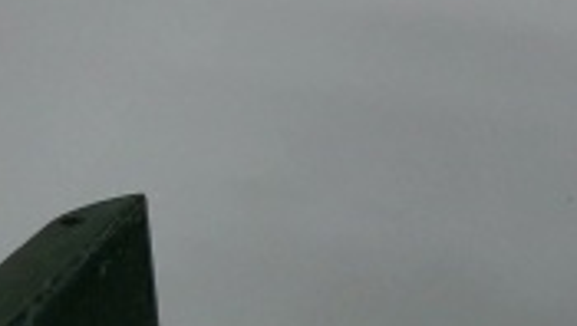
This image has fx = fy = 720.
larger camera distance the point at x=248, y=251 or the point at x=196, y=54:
the point at x=196, y=54
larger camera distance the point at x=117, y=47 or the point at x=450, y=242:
the point at x=117, y=47
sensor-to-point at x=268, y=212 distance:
143 millimetres
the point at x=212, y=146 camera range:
153 millimetres
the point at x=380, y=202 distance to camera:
141 millimetres
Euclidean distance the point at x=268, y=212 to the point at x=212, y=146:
20 millimetres
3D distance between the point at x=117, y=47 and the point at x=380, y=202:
73 millimetres
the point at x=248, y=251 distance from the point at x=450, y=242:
38 millimetres
